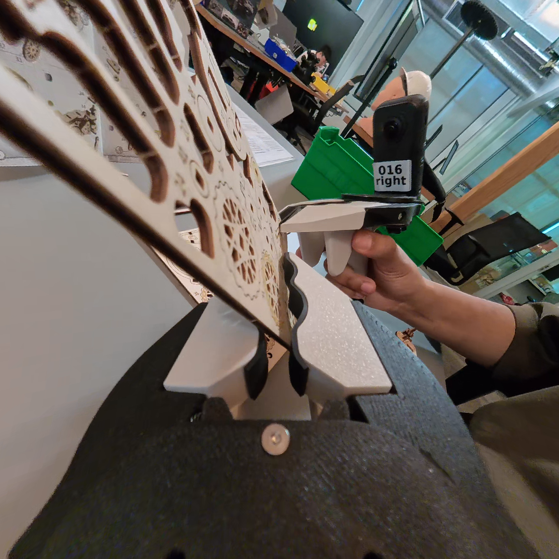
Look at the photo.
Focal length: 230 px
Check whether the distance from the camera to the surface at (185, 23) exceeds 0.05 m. Yes
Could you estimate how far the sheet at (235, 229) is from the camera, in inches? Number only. 2.9
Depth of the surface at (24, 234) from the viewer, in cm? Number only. 14.1
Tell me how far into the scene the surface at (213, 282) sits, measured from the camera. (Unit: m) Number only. 0.052
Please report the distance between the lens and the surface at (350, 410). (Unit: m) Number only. 0.061
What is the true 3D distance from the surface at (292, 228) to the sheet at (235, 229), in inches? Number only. 3.5
